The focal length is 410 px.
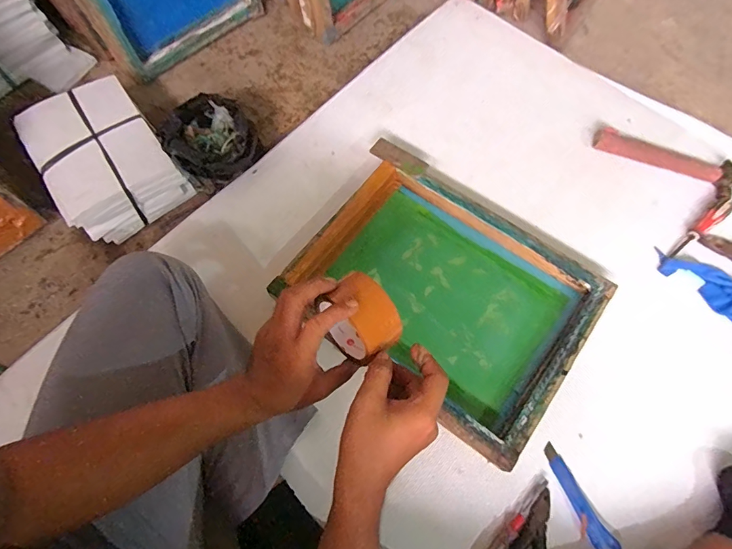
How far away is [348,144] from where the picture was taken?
82.4cm

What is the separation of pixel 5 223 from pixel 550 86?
3.537ft

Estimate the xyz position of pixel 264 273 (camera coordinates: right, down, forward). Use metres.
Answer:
(-0.179, -0.002, 0.718)

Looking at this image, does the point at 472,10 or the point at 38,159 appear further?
the point at 472,10

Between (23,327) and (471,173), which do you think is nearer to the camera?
(23,327)

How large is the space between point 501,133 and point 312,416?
0.668 meters

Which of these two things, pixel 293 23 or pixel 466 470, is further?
pixel 293 23

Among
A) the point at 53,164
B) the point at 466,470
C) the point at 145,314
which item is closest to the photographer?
the point at 145,314

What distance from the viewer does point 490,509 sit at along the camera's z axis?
60.4 cm

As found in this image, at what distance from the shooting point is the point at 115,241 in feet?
2.419

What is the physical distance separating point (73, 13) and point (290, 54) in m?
0.443

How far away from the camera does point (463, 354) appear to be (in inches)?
26.91

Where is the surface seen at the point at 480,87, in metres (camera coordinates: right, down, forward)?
(0.236, -0.390, 0.878)

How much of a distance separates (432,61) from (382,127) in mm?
191

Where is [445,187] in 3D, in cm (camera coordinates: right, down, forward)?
(14.3, -15.7, 76.0)

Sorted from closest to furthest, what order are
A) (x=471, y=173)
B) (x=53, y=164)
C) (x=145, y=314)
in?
(x=145, y=314), (x=53, y=164), (x=471, y=173)

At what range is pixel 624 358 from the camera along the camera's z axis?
708 mm

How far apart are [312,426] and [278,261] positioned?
0.284 metres

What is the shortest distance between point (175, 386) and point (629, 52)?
119.0 centimetres

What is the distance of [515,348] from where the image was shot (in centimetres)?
68.4

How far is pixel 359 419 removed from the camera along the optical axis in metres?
0.381

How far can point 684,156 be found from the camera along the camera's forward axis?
2.720ft

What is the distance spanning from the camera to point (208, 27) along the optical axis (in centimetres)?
91.7
